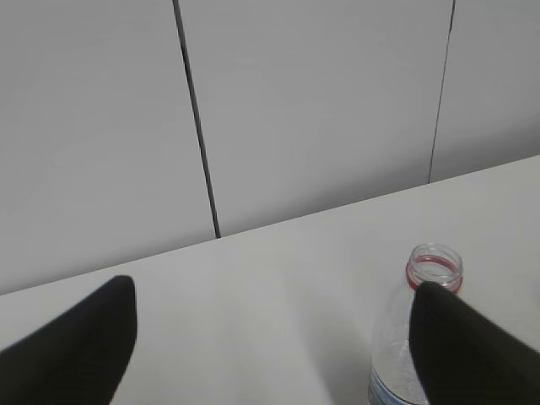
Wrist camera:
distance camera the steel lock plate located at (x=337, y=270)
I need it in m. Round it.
steel lock plate not visible

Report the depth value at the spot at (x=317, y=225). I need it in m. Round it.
0.62

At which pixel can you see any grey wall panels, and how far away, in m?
(x=321, y=100), 0.58 m

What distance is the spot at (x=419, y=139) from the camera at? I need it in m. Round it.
0.68

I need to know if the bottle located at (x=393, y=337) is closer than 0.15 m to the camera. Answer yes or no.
no

